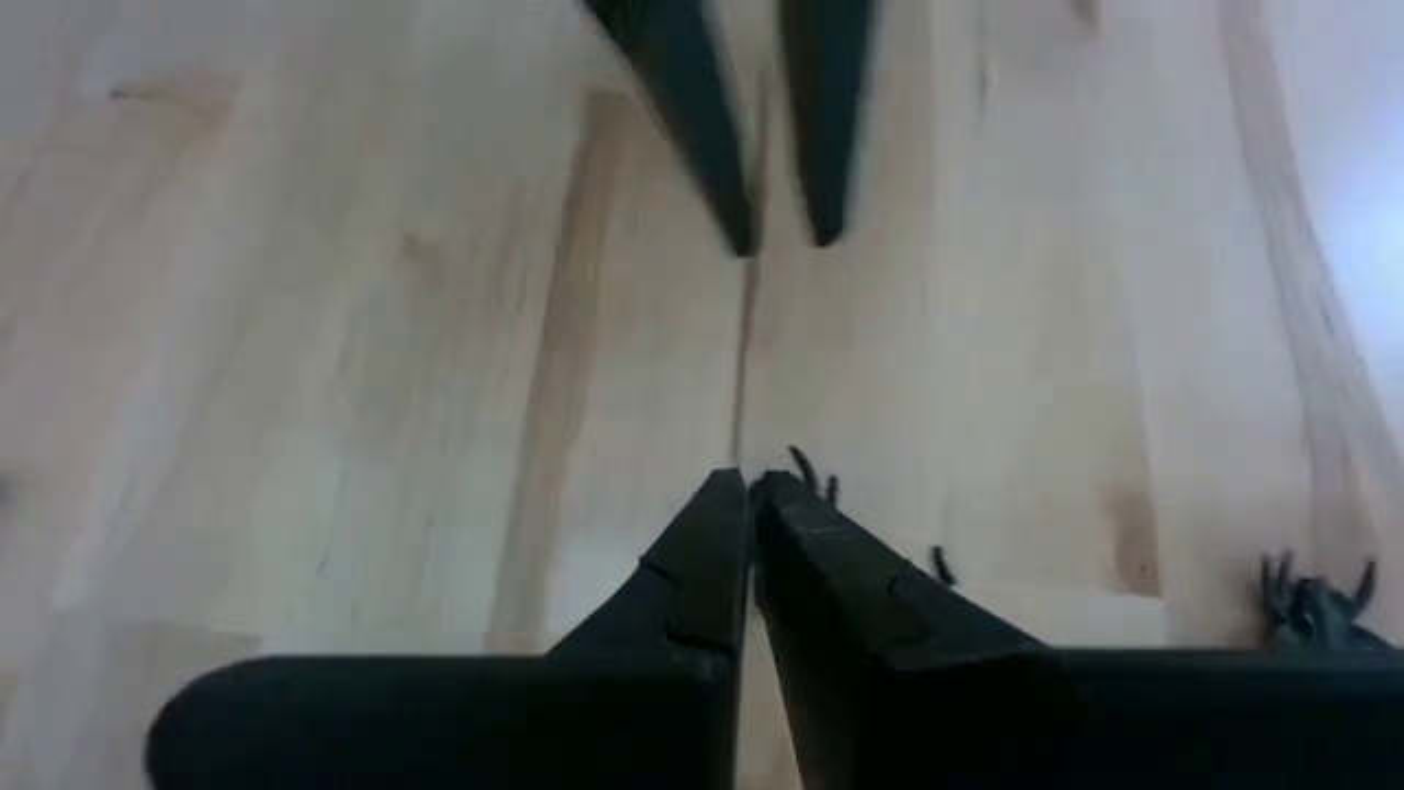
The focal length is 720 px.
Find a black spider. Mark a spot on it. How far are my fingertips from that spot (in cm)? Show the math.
Where the fingertips would meet: at (762, 511), depth ≈ 10.9 cm
Black spider: at (1308, 611), depth ≈ 13.5 cm
Ahead = object depth − fingertip depth = 13.5 − 10.9 = 2.6 cm
Right of the fingertips ≈ 10.7 cm
Down from the fingertips ≈ 2.4 cm
Distance = √(ahead² + right² + down²) = √(2.6² + 10.7² + 2.4²) = 11.3 cm
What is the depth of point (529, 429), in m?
0.151
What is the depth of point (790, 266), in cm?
16.4
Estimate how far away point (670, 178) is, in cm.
17.2
